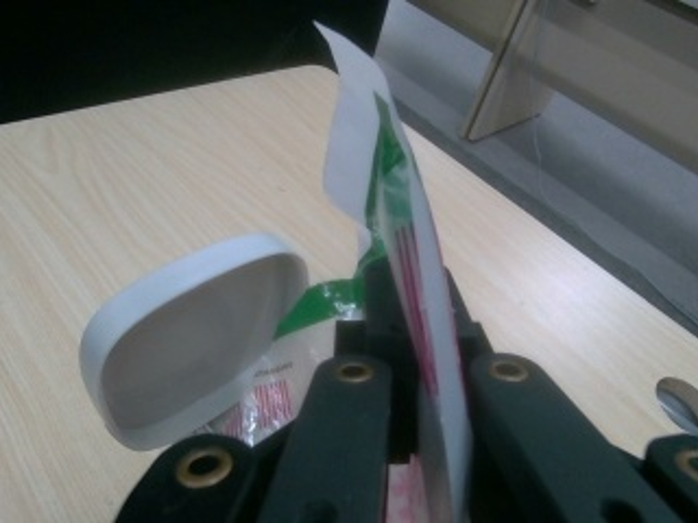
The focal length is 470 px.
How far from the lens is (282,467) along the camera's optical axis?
0.054 meters

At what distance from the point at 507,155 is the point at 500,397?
1.808m

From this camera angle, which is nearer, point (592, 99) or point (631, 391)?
point (631, 391)

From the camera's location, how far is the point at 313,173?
1.501ft

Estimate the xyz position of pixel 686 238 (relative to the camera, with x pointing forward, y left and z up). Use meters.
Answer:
(1.640, -1.188, 0.080)

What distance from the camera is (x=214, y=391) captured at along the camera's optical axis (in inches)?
6.97

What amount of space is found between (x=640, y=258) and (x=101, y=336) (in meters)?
1.713

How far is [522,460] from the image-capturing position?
55mm

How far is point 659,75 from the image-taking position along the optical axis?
126.0cm

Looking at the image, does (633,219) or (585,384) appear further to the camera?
(633,219)

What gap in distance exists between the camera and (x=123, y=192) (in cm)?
38.9

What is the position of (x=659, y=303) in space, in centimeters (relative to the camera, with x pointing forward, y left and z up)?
(137.8, -92.0, -12.6)

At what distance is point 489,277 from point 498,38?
1302 millimetres

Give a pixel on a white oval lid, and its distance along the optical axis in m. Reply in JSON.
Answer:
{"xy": [190, 336], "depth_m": 0.143}

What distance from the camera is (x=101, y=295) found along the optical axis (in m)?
0.323

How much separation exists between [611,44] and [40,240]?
148.7 cm

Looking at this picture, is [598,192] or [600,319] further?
[598,192]

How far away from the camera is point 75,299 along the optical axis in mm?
317
